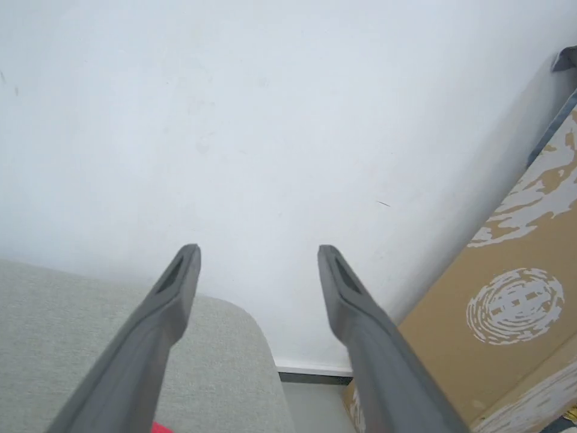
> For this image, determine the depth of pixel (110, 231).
49cm
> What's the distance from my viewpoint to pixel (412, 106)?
53cm
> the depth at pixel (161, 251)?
53cm
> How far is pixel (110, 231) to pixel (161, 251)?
9cm
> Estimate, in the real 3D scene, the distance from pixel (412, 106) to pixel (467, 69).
11cm
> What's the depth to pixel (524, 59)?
54cm
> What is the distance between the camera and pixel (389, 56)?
47cm
